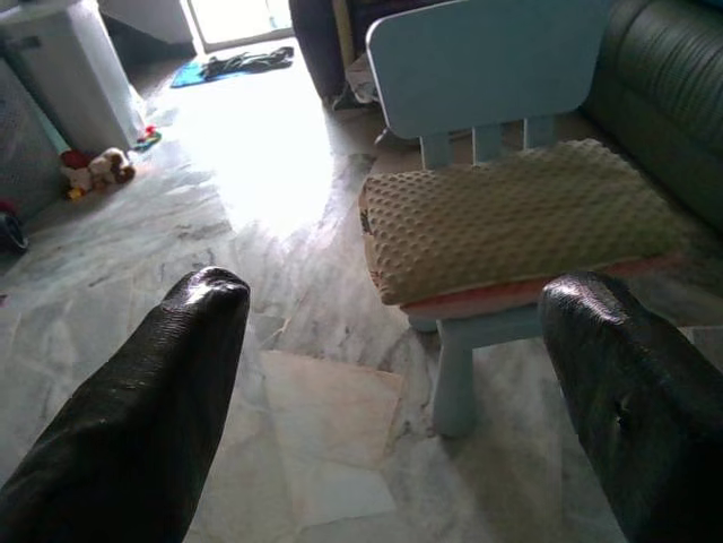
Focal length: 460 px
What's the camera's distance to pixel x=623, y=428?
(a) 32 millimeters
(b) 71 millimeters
b
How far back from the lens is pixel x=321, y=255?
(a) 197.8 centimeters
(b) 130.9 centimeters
b
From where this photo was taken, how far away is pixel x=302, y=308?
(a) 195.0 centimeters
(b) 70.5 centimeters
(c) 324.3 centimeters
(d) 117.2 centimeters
d
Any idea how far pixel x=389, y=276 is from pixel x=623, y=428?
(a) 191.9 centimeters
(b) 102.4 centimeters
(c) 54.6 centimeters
c
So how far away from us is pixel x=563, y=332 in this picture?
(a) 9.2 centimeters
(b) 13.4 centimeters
a
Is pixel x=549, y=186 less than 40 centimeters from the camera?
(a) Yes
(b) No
b
